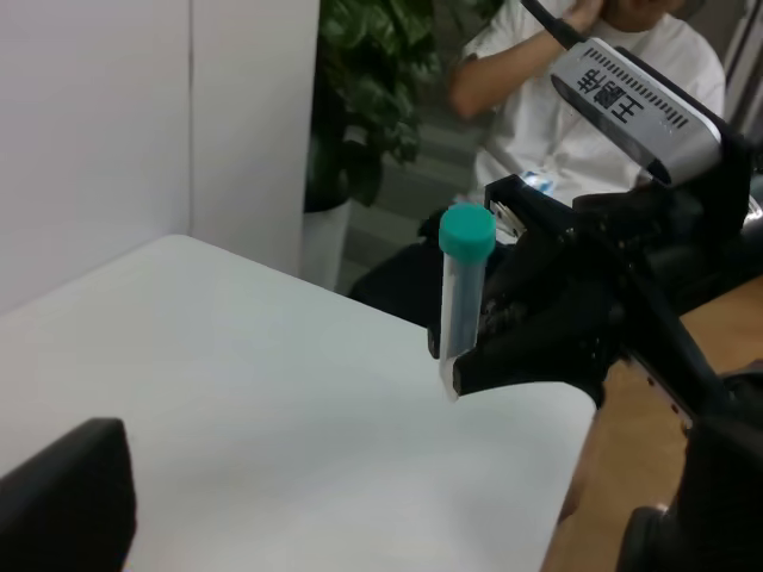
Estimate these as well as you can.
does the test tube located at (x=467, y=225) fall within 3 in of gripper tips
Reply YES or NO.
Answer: NO
